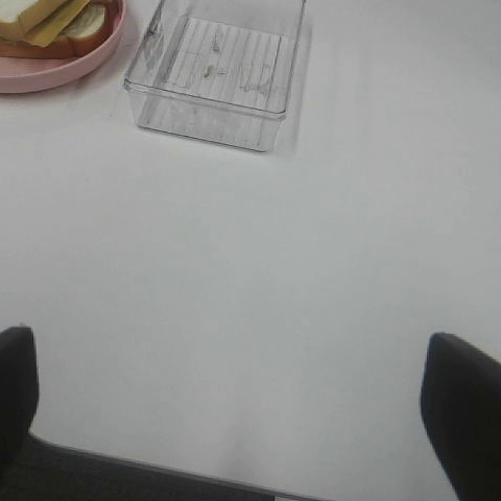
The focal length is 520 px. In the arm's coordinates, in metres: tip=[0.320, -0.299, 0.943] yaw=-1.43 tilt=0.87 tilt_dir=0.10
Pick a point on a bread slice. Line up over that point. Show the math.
Bread slice: at (87, 31)
Going straight down, the gripper lands at: (207, 460)
Gap right in the image ≈ -0.115 m
Gap up in the image ≈ 0.359 m
Image right, in the arm's axes = (cos(yaw), sin(yaw)) = (cos(-1.43), sin(-1.43)) = (0.140, -0.990)
Image up, in the arm's axes = (-sin(yaw), cos(yaw)) = (0.990, 0.140)
Move = gap right × image right + gap up × image up = -0.115 × (0.140, -0.990) + 0.359 × (0.990, 0.140) = (0.339, 0.164) m
Goal = tip + move = (0.320, -0.299) + (0.339, 0.164) = (0.659, -0.135) m
Distance to move = √(0.339² + 0.164²) = 0.377 m
Already lined up (within 0.02 m)? 0.377 ≥ 0.02, so no
